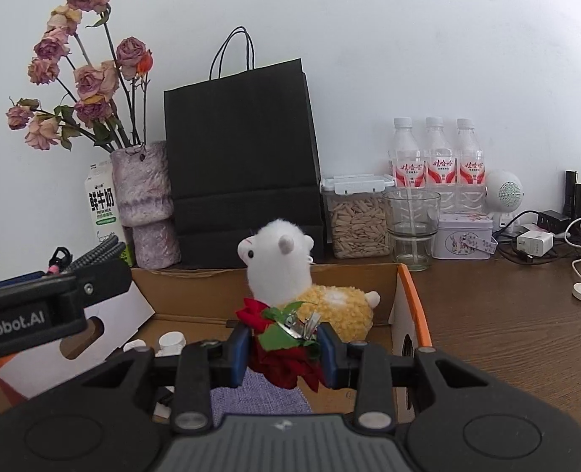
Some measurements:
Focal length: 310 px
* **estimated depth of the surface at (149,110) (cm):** 59.0
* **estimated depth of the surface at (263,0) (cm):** 49.5
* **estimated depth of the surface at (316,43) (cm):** 51.1
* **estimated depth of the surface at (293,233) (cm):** 25.9
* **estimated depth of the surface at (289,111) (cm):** 44.8
